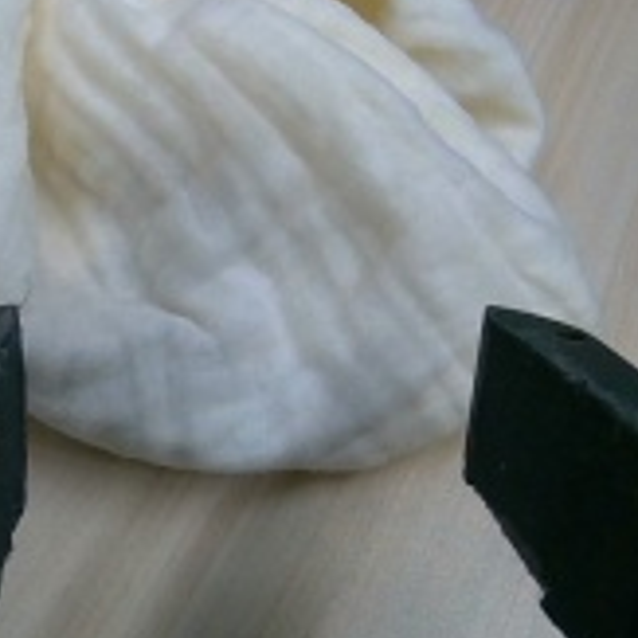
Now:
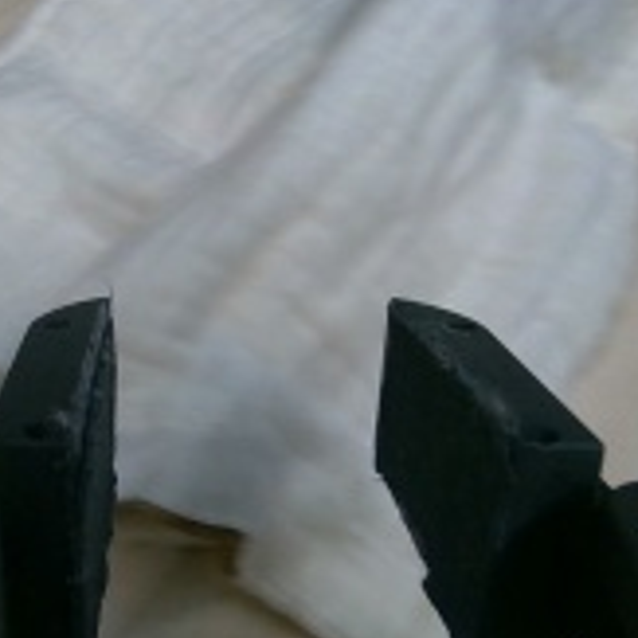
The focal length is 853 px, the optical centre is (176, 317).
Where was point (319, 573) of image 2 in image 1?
hidden
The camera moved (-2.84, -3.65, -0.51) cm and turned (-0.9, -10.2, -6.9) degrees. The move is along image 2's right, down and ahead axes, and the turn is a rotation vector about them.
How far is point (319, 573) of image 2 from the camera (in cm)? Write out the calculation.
In image 1: hidden, so can't triangulate
Depth by eye ≈ 15.3 cm
